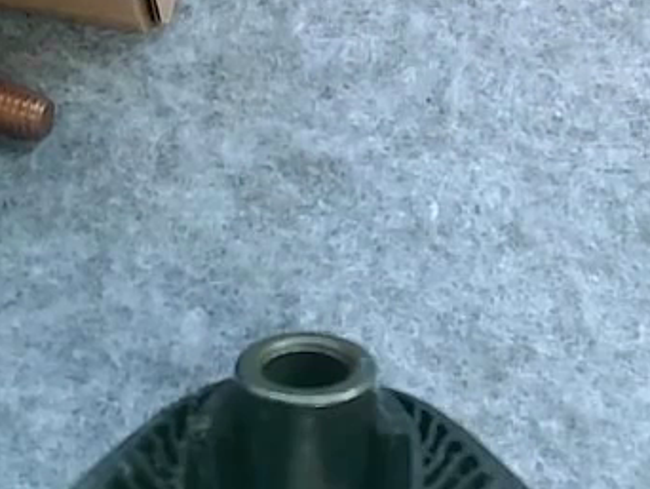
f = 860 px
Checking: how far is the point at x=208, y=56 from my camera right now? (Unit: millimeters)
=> I'd say 171 mm.
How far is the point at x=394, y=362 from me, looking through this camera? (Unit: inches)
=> 6.0 in, roughly.
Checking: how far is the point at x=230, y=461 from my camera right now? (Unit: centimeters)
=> Roughly 11.4 cm from the viewpoint.
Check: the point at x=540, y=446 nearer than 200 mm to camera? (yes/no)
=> Yes
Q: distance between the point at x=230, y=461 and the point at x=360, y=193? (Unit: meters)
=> roughly 0.064 m
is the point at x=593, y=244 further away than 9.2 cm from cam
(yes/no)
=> Yes
